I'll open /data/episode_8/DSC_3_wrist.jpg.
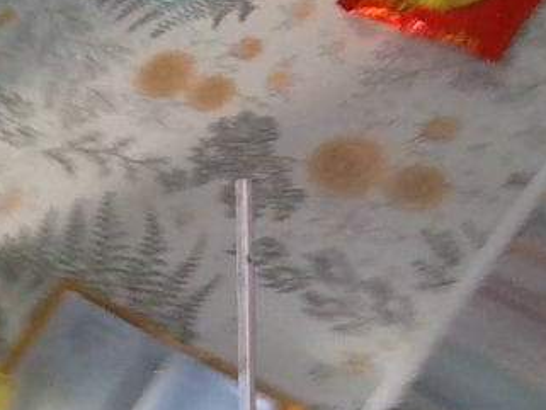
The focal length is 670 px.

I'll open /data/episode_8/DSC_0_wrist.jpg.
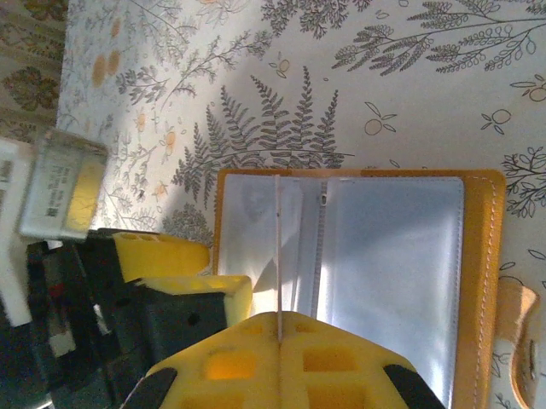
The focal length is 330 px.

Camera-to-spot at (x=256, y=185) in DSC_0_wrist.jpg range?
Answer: 0.193 m.
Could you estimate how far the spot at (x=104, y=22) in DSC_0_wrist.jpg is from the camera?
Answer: 0.385 m.
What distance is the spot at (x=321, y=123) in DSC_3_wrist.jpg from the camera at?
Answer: 0.381 m.
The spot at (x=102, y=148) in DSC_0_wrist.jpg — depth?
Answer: 0.141 m.
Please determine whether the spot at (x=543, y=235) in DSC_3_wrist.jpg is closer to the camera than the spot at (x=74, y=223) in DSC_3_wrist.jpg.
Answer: Yes.
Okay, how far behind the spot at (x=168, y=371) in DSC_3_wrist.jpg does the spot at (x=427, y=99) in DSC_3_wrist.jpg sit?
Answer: 0.056 m.
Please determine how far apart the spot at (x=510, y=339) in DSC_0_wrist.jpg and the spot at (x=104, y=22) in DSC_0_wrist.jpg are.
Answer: 0.469 m.
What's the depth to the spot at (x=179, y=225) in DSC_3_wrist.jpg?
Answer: 0.369 m.
